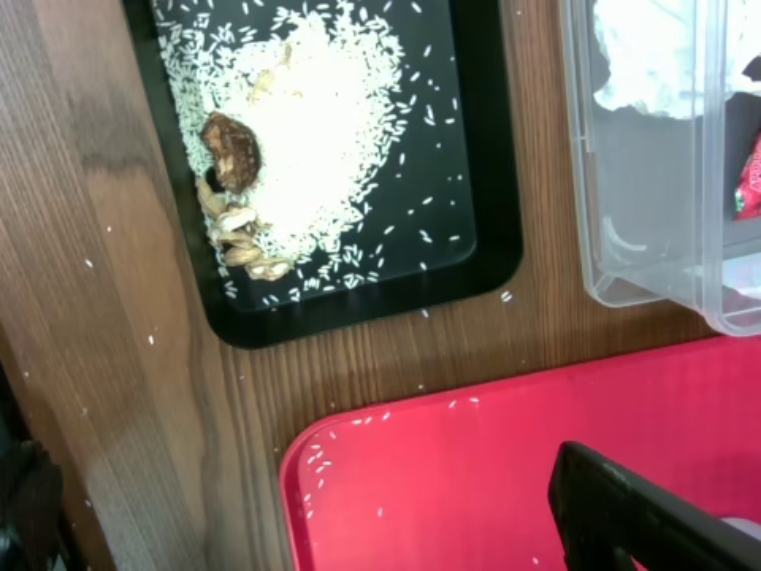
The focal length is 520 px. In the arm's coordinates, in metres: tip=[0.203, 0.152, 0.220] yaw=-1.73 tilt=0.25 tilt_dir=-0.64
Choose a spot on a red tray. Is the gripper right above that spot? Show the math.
Red tray: at (416, 476)
Where the gripper would land: (259, 254)
Offset right in the picture ≈ 0.114 m
Offset up in the picture ≈ -0.168 m
Picture right, in the arm's axes = (cos(yaw), sin(yaw)) = (cos(-1.73), sin(-1.73)) = (-0.159, -0.987)
Picture up, in the arm's axes = (-sin(yaw), cos(yaw)) = (0.987, -0.159)
Move = offset right * picture right + offset up * picture up = 0.114 * (-0.159, -0.987) + (-0.168) * (0.987, -0.159) = (-0.184, -0.086) m
Goal = tip + move = (0.203, 0.152) + (-0.184, -0.086) = (0.019, 0.066) m
Length of the move = sqrt((-0.184)^2 + (-0.086)^2) = 0.203 m
Lined up (within 0.02 m)? 0.203 >= 0.02, so no
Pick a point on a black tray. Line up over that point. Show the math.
Black tray: at (471, 264)
Where the gripper would land: (259, 254)
Offset right in the picture ≈ 0.139 m
Offset up in the picture ≈ -0.007 m
Picture right, in the arm's axes = (cos(yaw), sin(yaw)) = (cos(-1.73), sin(-1.73)) = (-0.159, -0.987)
Picture up, in the arm's axes = (-sin(yaw), cos(yaw)) = (0.987, -0.159)
Move = offset right * picture right + offset up * picture up = 0.139 * (-0.159, -0.987) + (-0.007) * (0.987, -0.159) = (-0.029, -0.136) m
Goal = tip + move = (0.203, 0.152) + (-0.029, -0.136) = (0.174, 0.016) m
Length of the move = sqrt((-0.029)^2 + (-0.136)^2) = 0.139 m
Lined up to begin with (within 0.02 m)? 0.139 >= 0.02, so no
